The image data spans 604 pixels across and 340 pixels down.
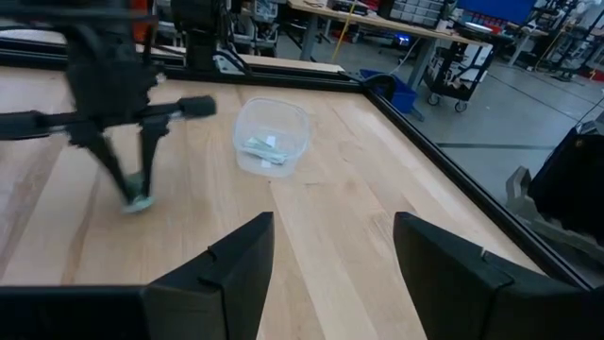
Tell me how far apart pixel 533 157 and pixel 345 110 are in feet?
9.49

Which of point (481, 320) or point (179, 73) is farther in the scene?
point (179, 73)

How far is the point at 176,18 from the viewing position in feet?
1.70

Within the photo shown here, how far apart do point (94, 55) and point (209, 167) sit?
18.3cm

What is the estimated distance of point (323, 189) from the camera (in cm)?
40.6

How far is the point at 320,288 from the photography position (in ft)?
0.94

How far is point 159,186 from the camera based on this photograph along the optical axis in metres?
0.34

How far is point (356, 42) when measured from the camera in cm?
447.3

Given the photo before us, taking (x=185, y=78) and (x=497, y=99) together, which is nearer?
(x=185, y=78)

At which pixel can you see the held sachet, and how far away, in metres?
(139, 200), 0.305 metres

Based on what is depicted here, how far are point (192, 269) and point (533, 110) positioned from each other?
16.183ft

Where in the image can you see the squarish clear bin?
(272, 134)

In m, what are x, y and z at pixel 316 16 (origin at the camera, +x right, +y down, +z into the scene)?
(0.100, -1.183, 2.326)

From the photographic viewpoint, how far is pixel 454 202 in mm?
447

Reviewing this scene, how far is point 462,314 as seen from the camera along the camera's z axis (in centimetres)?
6.7

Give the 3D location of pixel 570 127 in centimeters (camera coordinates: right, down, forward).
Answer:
(322.1, -52.9, 363.9)

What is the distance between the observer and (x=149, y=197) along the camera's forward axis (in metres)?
0.31

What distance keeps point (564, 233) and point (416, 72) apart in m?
1.89
